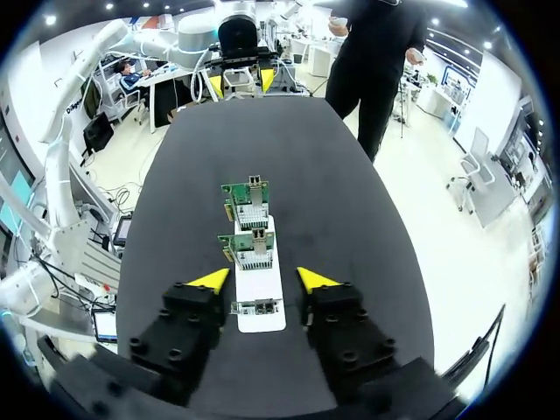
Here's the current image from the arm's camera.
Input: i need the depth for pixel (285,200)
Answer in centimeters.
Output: 40.8
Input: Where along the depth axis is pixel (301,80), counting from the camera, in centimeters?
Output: 295.6
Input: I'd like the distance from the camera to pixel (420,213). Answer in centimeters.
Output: 126.8
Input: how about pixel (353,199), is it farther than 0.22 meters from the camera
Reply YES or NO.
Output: YES
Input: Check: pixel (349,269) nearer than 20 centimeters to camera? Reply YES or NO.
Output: NO
